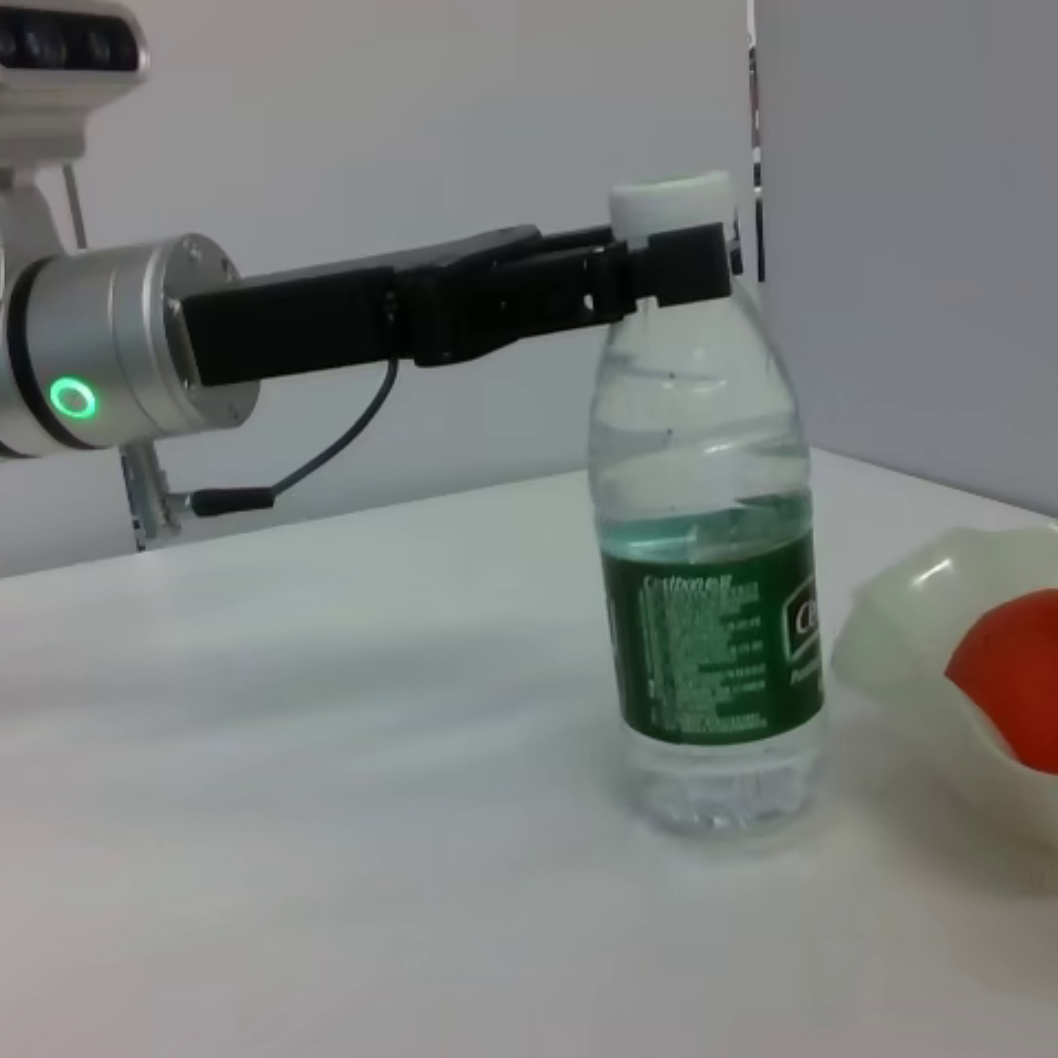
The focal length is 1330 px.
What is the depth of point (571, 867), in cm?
37.3
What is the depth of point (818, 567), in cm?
60.2
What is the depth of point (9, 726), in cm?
51.1
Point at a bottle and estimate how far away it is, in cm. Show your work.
Location: (702, 463)
Edge pixels: (689, 306), (723, 831)
Apparent span = sqrt((723 - 689)**2 + (831 - 306)**2) = 526 px
Actual span ~ 14.7 cm
Distance = focal length * actual span / apparent span = 1330 * 14.7 / 526 = 37.2 cm
